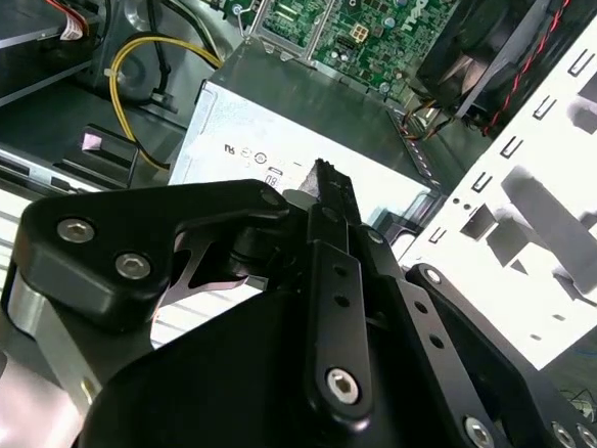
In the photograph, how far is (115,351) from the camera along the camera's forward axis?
0.070m

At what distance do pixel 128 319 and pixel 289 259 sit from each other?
4.9 cm

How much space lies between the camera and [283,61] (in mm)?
301

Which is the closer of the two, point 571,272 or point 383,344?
point 383,344

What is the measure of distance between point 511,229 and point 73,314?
1.379 ft

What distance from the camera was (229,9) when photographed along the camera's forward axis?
30.4cm

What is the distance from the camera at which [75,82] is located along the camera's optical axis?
0.333 m

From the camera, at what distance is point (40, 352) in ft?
0.270

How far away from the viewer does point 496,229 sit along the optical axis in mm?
422

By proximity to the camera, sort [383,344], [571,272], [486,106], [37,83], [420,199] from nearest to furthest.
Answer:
[383,344] → [486,106] → [420,199] → [37,83] → [571,272]

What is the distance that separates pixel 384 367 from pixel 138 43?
10.95 inches

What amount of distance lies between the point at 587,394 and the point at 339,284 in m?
2.452

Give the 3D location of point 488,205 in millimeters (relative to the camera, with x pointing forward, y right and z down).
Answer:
(405, 190, -19)

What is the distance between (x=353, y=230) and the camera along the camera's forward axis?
127 millimetres

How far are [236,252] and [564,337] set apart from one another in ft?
1.807

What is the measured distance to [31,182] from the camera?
22.0 cm

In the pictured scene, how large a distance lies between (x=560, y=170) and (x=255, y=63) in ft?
1.003

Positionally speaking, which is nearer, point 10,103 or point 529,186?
point 10,103

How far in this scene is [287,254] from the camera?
0.113 meters

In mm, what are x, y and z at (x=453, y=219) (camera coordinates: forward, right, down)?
(220, 84, -3)

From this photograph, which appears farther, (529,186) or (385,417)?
(529,186)

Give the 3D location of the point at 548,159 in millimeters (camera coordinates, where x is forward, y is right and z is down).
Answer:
(375, 233, -61)

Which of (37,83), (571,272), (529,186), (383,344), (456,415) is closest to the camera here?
(456,415)
